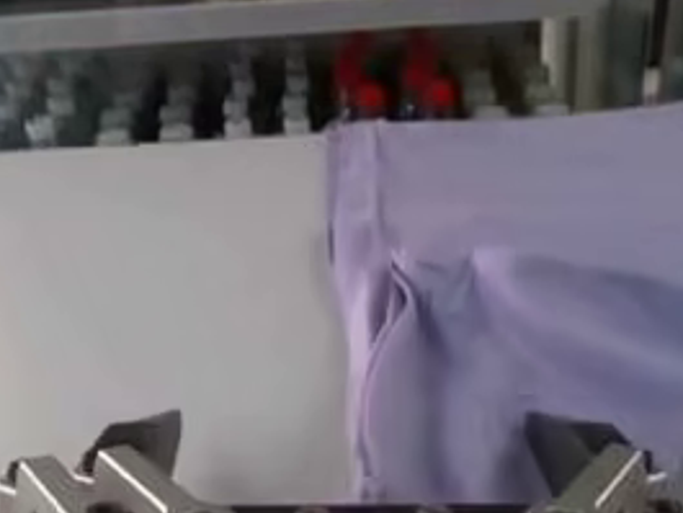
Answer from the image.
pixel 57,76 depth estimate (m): 1.086
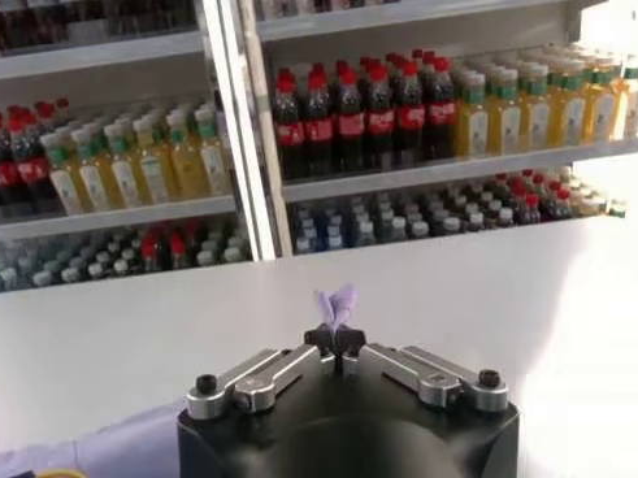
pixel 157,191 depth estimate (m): 1.030
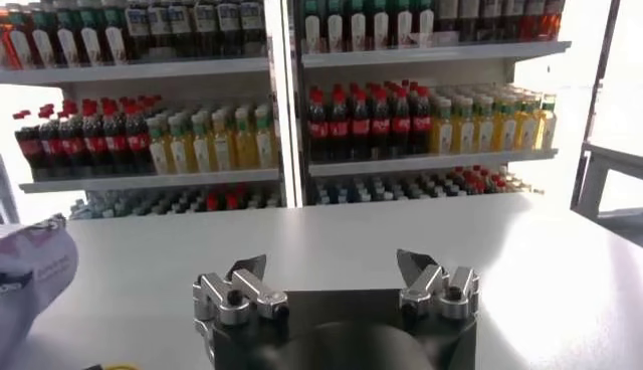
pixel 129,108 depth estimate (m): 1.106
